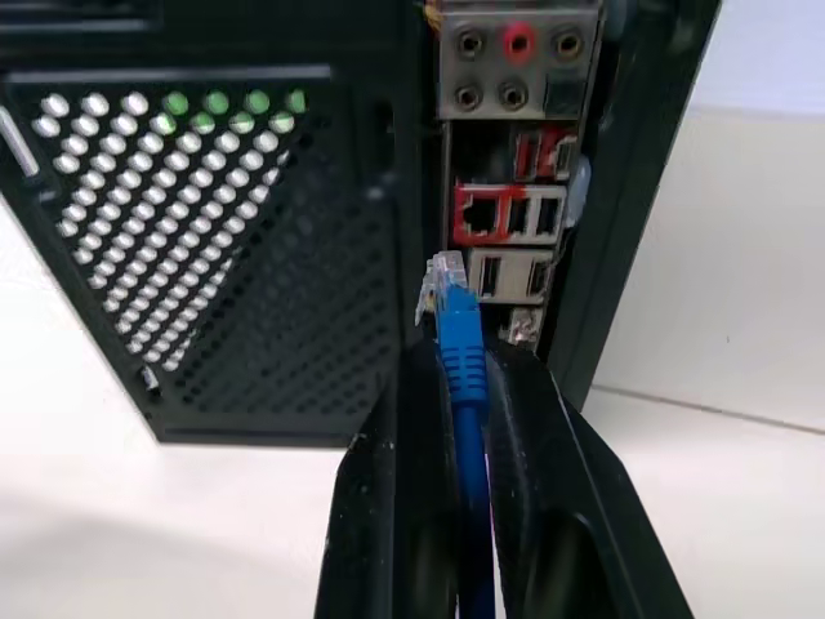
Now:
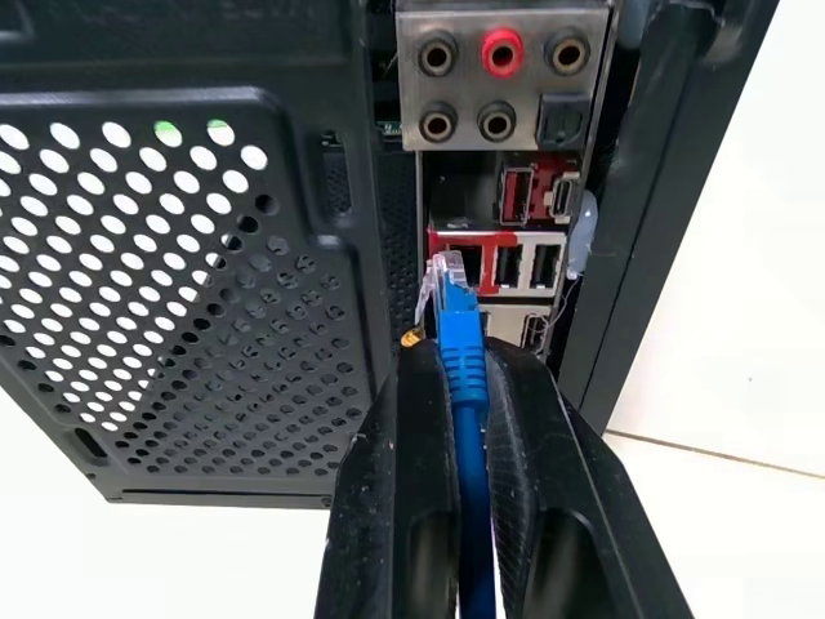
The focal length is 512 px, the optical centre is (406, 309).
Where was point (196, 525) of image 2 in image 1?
[237, 462]
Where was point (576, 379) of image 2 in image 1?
[573, 319]
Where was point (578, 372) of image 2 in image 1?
[574, 312]
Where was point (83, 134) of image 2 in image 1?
[188, 103]
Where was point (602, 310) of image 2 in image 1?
[594, 255]
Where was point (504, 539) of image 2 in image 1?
on the gripper
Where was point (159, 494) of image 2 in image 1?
[205, 434]
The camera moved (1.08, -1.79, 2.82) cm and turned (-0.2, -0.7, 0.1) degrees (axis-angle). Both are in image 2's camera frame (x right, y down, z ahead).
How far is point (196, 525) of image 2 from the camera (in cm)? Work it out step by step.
Same point in image 1: (237, 462)
Lens distortion: small
With the camera's turn undone = (237, 462) rotated by (0.2, 0.7, -0.1) degrees = (244, 460)
Disparity in y = 460 − 525 = -65 px
Pixels from centre = 460 − 309 = 151 px
Depth = (focal length × move down − pixels from centre × move ahead) / disparity = (512 × (-1.79) − 151 × 2.82) / (-65) = (-916.48 − 425.82) / (-65) = -1342.3 / (-65) = 20.7 cm
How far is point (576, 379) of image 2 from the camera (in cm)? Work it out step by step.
Same point in image 1: (573, 319)
Lens distortion: small
With the camera's turn undone = (573, 319) rotated by (0.2, 0.7, -0.1) degrees = (580, 317)
Disparity in y = 317 − 379 = -62 px
Pixels from centre = 317 − 309 = 8 px
Depth = (focal length × move down − pixels from centre × move ahead) / disparity = (512 × (-1.79) − 8 × 2.82) / (-62) = (-916.48 − 22.56) / (-62) = -939.04 / (-62) = 15.1 cm
